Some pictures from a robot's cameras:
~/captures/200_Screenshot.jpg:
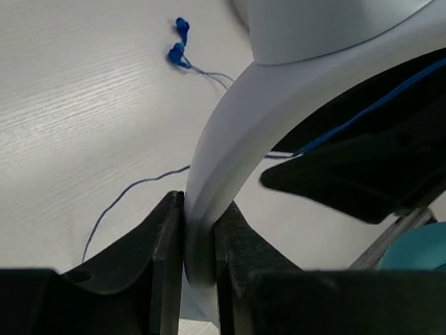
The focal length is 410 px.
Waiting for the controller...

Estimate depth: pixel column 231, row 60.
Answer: In this image, the depth of pixel column 231, row 60 is roughly 20.7 in.
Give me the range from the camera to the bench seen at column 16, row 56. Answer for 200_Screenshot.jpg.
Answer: Looking through the camera, the bench seen at column 16, row 56 is about 15.3 in away.
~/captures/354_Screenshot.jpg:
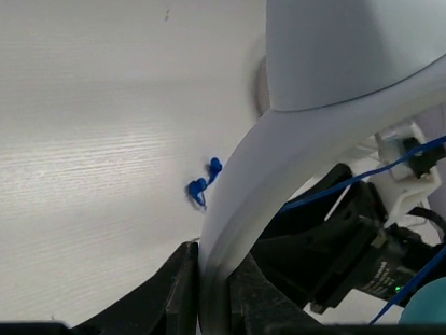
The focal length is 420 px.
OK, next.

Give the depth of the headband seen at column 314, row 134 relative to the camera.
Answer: The headband seen at column 314, row 134 sits 3.6 in from the camera.
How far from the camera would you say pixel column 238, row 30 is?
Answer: In this image, the depth of pixel column 238, row 30 is roughly 24.4 in.
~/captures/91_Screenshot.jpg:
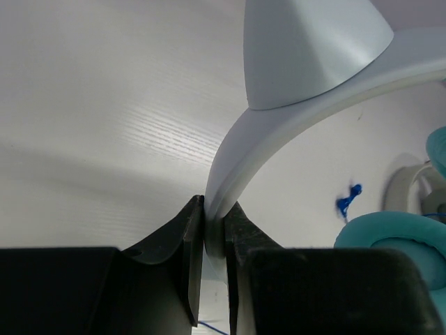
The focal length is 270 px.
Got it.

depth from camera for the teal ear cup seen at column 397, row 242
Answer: The distance from the camera to the teal ear cup seen at column 397, row 242 is 7.1 in.
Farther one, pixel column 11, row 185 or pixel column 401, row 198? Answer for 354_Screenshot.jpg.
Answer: Given pixel column 11, row 185 and pixel column 401, row 198, the farther one from the lens is pixel column 11, row 185.
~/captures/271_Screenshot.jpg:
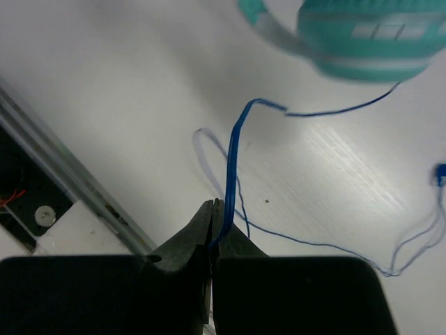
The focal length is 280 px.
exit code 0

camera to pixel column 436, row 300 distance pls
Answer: Relative to the camera, pixel column 436, row 300 sits at a depth of 14.1 in.
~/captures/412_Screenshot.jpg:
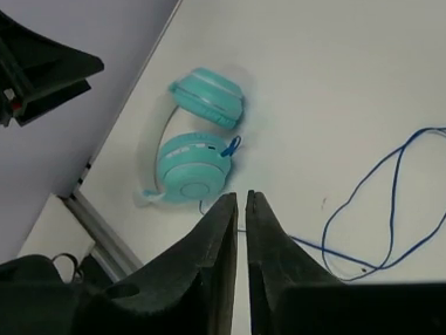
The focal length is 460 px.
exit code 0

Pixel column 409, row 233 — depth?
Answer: In this image, the depth of pixel column 409, row 233 is roughly 15.2 in.
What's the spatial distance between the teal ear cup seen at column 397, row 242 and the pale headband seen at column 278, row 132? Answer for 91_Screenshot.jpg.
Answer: Between the teal ear cup seen at column 397, row 242 and the pale headband seen at column 278, row 132, the distance is 5.8 in.
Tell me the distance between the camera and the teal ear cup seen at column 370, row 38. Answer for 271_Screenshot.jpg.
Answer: The teal ear cup seen at column 370, row 38 lies at roughly 5.3 in from the camera.
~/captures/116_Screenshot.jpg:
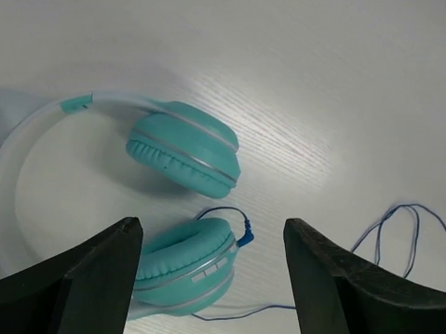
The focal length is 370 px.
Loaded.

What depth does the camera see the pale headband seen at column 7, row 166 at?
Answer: The pale headband seen at column 7, row 166 lies at roughly 10.8 in from the camera.
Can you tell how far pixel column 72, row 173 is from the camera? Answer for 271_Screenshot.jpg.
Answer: Judging by eye, pixel column 72, row 173 is 15.3 in from the camera.
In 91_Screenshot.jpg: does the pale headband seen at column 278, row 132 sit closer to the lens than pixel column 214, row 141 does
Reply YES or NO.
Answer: YES
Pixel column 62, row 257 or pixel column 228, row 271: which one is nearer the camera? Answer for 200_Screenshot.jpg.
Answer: Measured from the camera, the closer of pixel column 62, row 257 and pixel column 228, row 271 is pixel column 228, row 271.
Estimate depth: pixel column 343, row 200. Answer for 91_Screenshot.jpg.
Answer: From the lens, pixel column 343, row 200 is about 17.7 in away.
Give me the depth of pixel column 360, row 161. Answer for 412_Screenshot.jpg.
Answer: Pixel column 360, row 161 sits 17.2 in from the camera.
